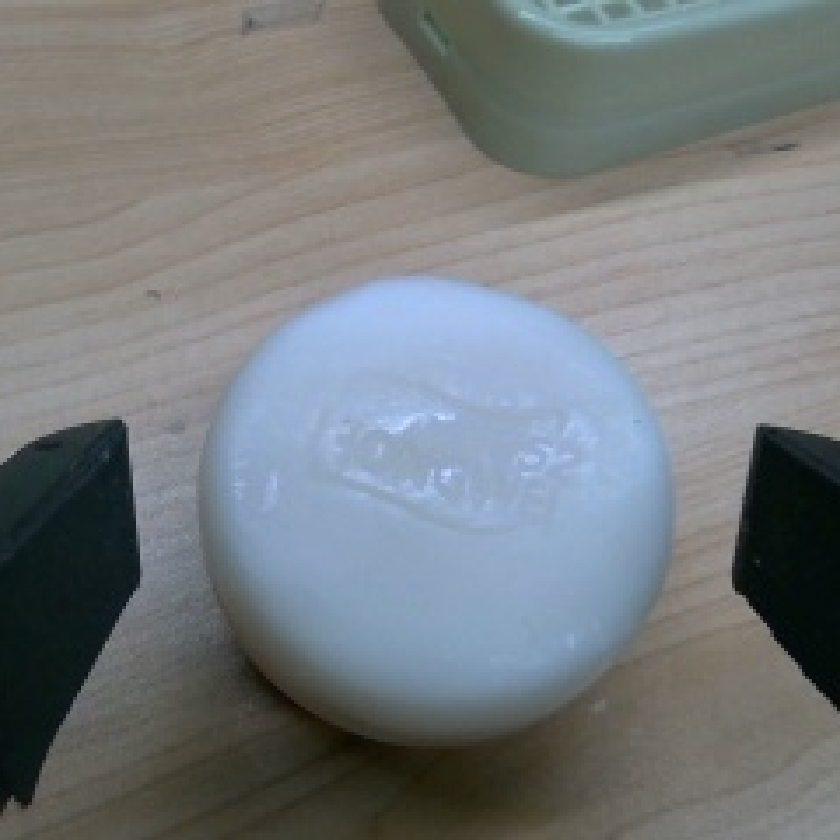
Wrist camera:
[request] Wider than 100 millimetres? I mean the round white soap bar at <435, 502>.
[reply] No.
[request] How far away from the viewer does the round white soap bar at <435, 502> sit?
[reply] 3.6 inches.
